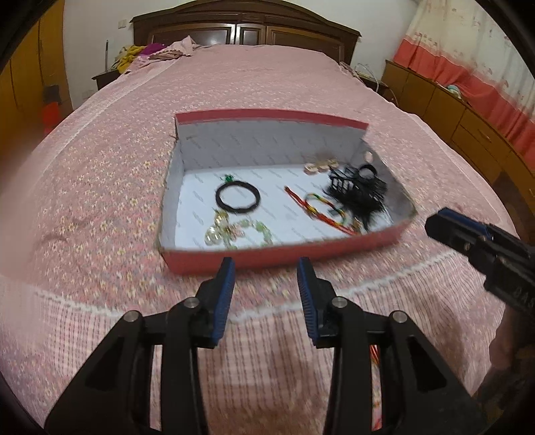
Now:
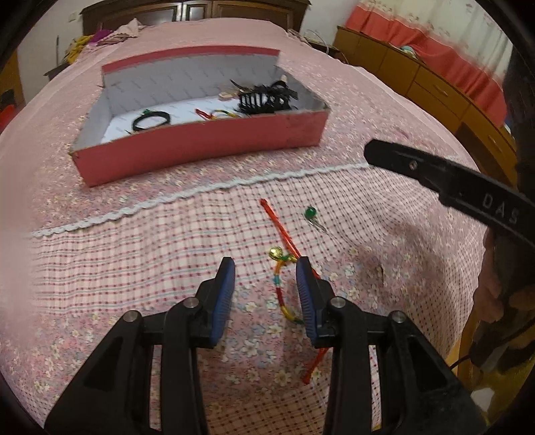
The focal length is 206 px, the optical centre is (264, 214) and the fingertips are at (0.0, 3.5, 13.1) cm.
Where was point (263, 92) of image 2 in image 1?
[356, 182]
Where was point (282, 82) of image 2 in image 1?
[371, 165]
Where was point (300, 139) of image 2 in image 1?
[387, 241]
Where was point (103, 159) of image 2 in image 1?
[198, 261]
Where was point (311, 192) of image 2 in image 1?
[392, 299]
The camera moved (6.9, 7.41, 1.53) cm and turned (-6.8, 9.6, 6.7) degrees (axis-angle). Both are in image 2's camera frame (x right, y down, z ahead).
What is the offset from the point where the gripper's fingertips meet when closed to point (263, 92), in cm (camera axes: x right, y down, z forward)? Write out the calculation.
Match in image 1: (356, 182)
Lens distortion: too large to triangulate
Depth ≈ 22.3 cm
Right of the camera ≈ -0.1 cm
Down from the camera ≈ -15.0 cm
From the fingertips = (right, down, depth) - fingertips = (-0.1, -15.0, 22.3) - (0.0, 3.5, 13.1) = (-0.1, -18.5, 9.2) cm
Between the fingers? no
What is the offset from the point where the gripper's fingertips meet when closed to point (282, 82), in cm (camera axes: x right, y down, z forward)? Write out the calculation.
Match in image 1: (371, 165)
Lens distortion: too large to triangulate
Depth ≈ 24.3 cm
Right of the camera ≈ 2.5 cm
Down from the camera ≈ -18.4 cm
From the fingertips = (right, down, depth) - fingertips = (2.5, -18.4, 24.3) - (0.0, 3.5, 13.1) = (2.5, -21.9, 11.2) cm
Between the fingers? no
